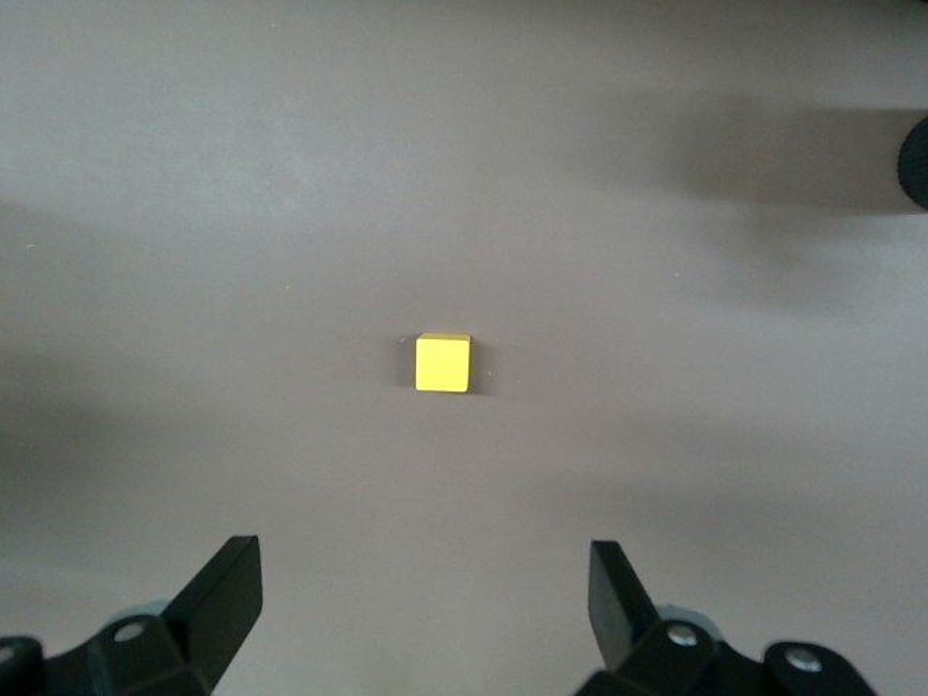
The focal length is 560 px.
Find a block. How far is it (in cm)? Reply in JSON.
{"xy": [442, 363], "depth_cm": 55.6}
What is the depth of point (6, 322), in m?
0.606
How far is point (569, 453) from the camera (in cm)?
59.7
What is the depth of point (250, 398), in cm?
60.5
